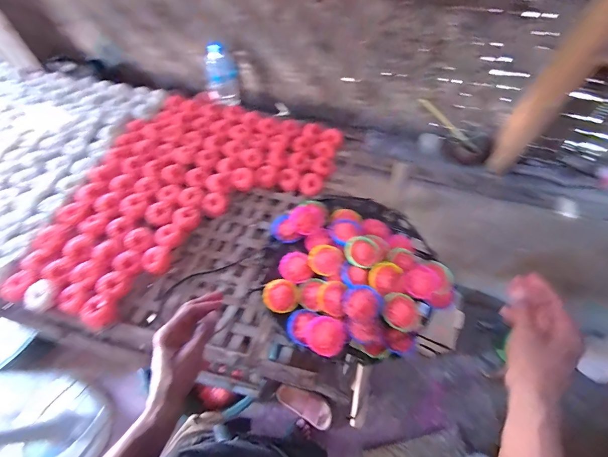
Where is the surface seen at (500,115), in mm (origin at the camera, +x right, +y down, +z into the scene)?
(530, -305, 785)

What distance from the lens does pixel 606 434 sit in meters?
1.141

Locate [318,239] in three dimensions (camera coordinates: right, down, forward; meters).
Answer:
(0.030, 0.022, 0.592)

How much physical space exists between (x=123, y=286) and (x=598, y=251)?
5.367 ft

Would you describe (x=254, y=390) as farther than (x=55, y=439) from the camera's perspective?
No

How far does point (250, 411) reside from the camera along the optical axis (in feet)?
4.039

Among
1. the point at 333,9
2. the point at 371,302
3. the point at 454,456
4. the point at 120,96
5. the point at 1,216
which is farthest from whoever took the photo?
the point at 454,456

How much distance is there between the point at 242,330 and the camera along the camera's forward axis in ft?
1.781

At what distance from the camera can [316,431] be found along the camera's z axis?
3.983 ft

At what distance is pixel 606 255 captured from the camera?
114.3cm

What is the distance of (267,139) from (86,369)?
136.9 cm

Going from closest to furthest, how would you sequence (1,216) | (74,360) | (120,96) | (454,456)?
1. (1,216)
2. (120,96)
3. (454,456)
4. (74,360)

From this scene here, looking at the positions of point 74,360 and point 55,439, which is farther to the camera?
point 74,360

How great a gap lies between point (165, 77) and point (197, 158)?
53.7cm

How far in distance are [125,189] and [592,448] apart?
1897 mm

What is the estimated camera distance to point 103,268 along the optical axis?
552 mm

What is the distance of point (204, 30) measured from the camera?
0.855 metres

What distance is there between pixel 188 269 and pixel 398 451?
1.201m

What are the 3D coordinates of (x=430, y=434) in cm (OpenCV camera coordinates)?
(52.7, 85.8, 121.4)

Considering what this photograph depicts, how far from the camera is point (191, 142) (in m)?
0.714

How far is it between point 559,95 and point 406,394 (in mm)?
1185

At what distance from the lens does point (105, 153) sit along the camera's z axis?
680mm
